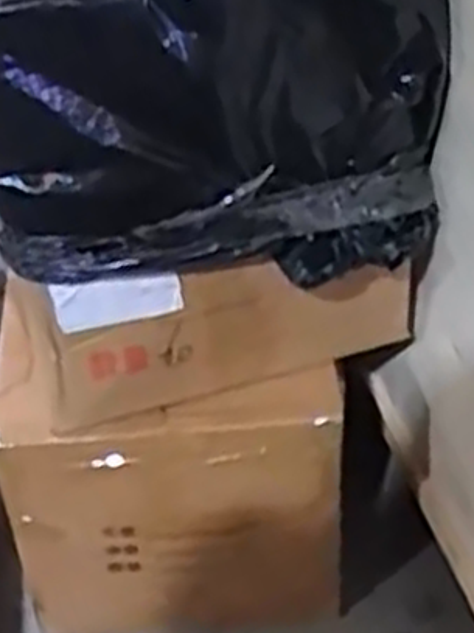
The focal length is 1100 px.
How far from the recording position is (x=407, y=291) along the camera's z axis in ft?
3.322

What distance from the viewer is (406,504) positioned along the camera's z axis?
4.245 ft

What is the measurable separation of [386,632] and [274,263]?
18.08 inches

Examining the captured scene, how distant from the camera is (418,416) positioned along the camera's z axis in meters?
1.159

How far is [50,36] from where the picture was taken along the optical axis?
2.324 ft

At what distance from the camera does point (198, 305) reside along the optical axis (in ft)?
3.028

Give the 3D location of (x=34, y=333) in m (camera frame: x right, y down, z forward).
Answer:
(-0.205, 0.017, 1.124)

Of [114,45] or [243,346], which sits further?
[243,346]

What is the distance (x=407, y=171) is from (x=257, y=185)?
0.447 feet

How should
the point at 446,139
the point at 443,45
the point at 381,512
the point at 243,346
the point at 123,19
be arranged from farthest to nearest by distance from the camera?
the point at 381,512, the point at 243,346, the point at 446,139, the point at 443,45, the point at 123,19

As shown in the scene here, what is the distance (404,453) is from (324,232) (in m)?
0.423

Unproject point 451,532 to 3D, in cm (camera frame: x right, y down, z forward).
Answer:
(21.0, 20.9, 113.3)

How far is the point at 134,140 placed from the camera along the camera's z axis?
785 mm

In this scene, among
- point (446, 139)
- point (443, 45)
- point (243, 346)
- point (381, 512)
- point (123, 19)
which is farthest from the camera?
point (381, 512)

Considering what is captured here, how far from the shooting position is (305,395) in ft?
3.431

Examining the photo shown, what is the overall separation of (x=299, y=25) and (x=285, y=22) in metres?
0.012

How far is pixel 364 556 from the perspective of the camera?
130.4cm

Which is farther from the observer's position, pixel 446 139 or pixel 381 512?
pixel 381 512

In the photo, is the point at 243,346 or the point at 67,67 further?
the point at 243,346

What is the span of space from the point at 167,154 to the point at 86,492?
0.371m

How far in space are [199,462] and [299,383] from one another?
11.6cm

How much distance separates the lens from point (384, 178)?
87.8 cm

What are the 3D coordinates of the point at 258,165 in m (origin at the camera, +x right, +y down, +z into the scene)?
(0.016, -0.114, 0.827)
